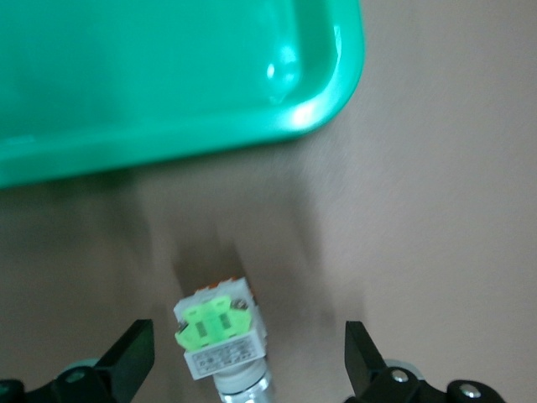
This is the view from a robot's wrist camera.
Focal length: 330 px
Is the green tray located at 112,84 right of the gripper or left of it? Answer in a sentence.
Compared with the jaws, the green tray located at 112,84 is off to the left.
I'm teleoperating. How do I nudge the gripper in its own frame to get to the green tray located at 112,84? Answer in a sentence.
In the gripper's frame, the offset from the fingertips to the green tray located at 112,84 is 6.8 cm to the left, 12.2 cm up and 0.5 cm forward.
